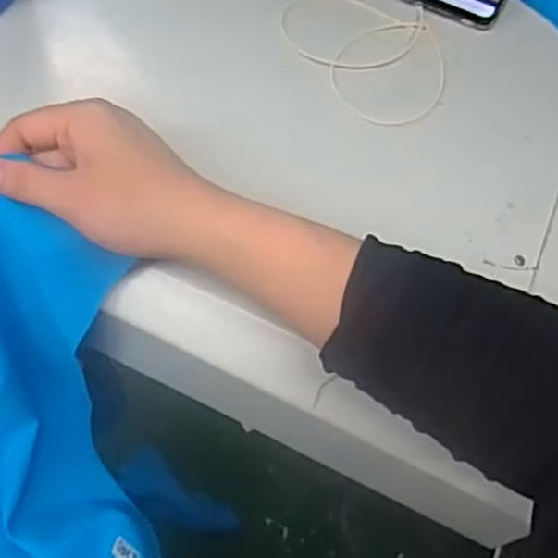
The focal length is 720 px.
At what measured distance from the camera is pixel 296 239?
13.78 inches

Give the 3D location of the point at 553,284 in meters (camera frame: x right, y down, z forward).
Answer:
(0.164, 0.003, 0.436)

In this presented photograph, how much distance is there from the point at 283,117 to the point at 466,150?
125mm

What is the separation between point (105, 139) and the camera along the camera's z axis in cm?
35.6

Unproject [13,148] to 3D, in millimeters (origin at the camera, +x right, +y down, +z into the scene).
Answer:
(-139, -69, 374)

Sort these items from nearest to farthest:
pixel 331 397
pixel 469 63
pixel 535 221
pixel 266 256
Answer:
pixel 266 256 → pixel 331 397 → pixel 535 221 → pixel 469 63

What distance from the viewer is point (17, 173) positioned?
1.179ft

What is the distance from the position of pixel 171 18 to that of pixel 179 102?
0.079 m

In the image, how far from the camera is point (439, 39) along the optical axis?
52.5 cm

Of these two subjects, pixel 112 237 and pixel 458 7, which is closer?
pixel 112 237

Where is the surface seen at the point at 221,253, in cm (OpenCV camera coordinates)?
(-2.8, -1.3, 34.7)

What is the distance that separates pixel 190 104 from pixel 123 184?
139 millimetres

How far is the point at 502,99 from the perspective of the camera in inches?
20.05

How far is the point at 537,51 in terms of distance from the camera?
538mm

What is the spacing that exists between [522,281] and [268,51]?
0.755 ft

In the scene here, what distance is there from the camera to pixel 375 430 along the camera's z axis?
1.288ft

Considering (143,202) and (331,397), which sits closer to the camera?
(143,202)

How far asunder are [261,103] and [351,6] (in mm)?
120

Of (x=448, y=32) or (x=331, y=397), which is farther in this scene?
(x=448, y=32)

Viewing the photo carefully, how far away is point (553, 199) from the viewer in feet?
1.542

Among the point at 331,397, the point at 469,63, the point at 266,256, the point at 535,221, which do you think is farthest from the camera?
the point at 469,63

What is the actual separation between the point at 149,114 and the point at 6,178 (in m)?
0.124

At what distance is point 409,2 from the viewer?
0.541 m
